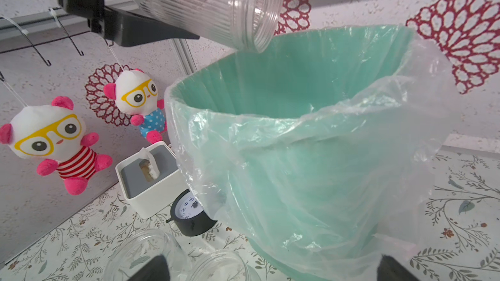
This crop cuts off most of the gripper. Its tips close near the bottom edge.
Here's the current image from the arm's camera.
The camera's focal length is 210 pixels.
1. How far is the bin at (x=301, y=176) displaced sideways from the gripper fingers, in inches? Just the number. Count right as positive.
+0.7
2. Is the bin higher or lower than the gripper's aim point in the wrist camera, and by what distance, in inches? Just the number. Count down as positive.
-0.4
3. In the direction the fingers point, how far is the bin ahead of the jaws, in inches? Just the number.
2.1
